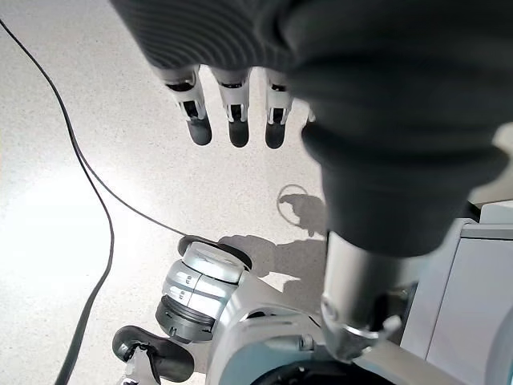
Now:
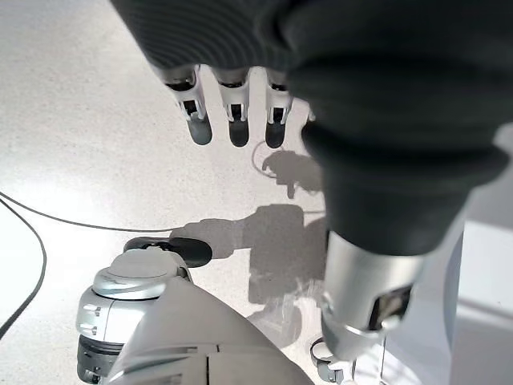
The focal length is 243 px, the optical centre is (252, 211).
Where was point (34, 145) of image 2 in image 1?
[132, 141]
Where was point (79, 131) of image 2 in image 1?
[169, 136]
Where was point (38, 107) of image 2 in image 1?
[143, 112]
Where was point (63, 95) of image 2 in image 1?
[164, 106]
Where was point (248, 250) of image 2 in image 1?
[285, 274]
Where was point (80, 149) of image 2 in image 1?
[166, 151]
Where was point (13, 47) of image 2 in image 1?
[136, 62]
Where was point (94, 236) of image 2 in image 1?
[157, 226]
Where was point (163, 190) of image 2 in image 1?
[222, 200]
